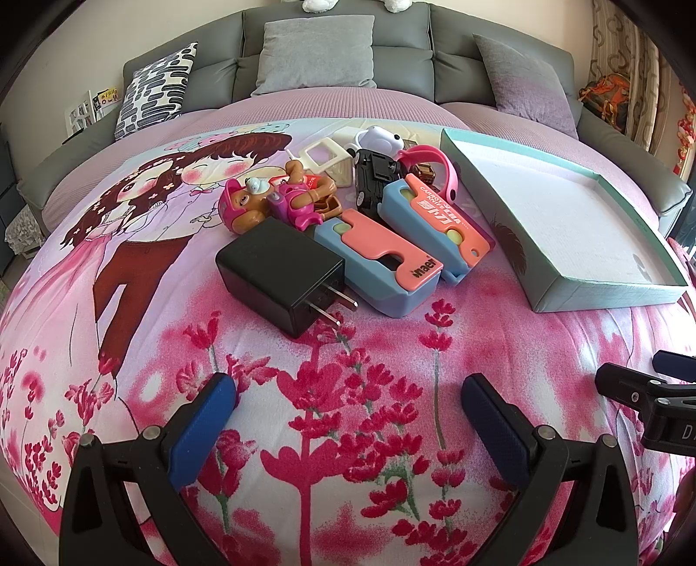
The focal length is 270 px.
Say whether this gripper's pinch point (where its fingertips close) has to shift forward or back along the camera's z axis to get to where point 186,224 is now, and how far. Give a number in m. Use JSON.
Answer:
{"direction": "forward", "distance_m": 0.053}

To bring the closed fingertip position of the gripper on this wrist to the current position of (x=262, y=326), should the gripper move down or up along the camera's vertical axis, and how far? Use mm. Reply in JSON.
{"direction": "up", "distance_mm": 22}

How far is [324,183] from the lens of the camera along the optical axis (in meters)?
0.142

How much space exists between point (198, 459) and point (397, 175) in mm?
209

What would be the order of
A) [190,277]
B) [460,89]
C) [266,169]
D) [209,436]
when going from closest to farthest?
1. [209,436]
2. [190,277]
3. [266,169]
4. [460,89]

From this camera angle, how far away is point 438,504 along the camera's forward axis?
72 mm

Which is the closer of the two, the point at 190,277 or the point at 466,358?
the point at 466,358

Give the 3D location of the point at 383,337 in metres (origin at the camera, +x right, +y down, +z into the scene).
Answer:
(0.016, 0.017, 0.120)

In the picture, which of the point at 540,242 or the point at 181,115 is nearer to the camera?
the point at 540,242

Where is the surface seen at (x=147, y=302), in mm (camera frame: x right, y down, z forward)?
(-124, 2, 132)

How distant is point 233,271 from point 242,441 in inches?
2.90

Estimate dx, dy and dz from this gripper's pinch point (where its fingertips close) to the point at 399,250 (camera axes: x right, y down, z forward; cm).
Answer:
(2.7, -6.0, 0.0)

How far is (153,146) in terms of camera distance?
493mm

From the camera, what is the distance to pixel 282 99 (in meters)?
0.530

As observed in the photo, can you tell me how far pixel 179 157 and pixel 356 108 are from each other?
35.0 cm

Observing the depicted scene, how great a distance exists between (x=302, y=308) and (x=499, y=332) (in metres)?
0.098

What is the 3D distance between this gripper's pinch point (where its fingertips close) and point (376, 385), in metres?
0.029

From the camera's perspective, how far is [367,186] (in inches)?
6.71

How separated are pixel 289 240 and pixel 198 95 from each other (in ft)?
3.785

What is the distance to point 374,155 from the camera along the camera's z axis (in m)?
0.183

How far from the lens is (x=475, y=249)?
0.135m

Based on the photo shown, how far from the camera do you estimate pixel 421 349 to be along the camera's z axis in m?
0.115

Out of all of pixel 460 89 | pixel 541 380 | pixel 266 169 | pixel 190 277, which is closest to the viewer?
pixel 541 380

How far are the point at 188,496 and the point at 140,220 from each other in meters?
0.242

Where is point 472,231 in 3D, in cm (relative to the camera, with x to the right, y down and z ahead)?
(7.4, -4.0, 14.1)

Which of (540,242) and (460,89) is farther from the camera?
(460,89)

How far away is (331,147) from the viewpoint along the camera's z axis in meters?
0.200
